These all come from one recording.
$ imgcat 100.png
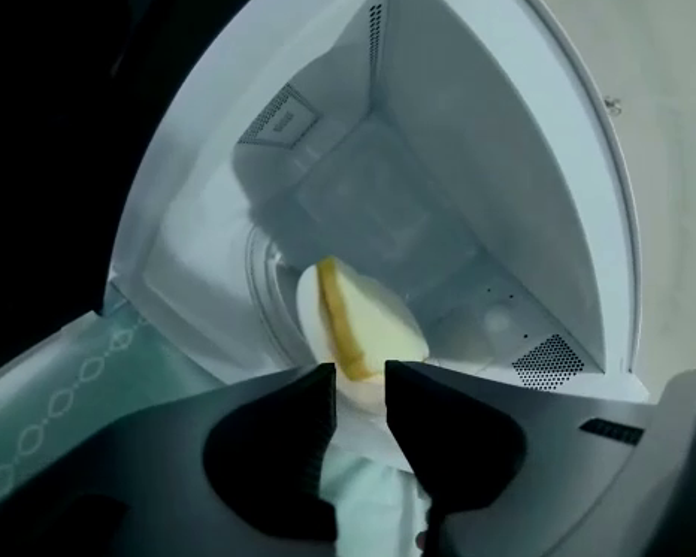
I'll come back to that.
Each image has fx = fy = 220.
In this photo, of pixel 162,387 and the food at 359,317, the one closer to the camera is pixel 162,387.
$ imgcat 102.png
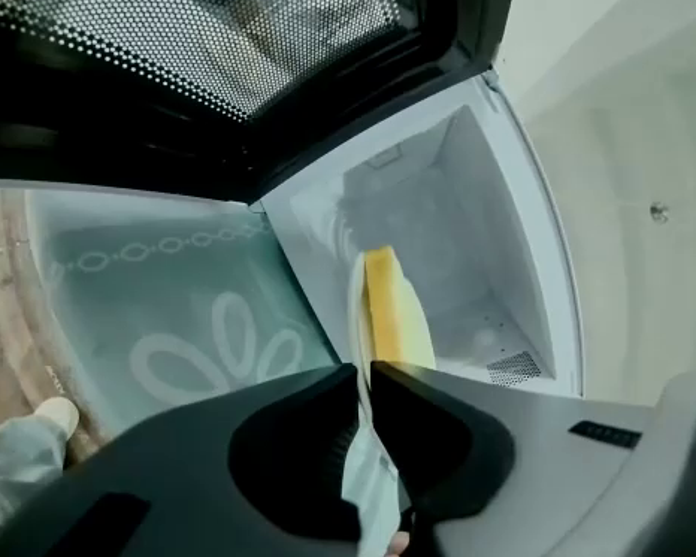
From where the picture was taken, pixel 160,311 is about 115 mm away.
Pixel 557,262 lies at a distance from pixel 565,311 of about 49 mm.
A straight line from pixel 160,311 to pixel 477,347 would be 362 mm long.
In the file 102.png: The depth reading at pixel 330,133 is 140 mm.
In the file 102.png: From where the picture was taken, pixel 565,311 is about 155 mm away.
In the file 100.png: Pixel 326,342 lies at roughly 163 mm from the camera.
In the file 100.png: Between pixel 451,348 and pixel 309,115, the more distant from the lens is pixel 451,348.
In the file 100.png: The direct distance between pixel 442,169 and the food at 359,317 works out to 213 mm.
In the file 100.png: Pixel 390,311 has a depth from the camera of 199 mm.
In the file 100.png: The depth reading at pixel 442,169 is 251 mm.
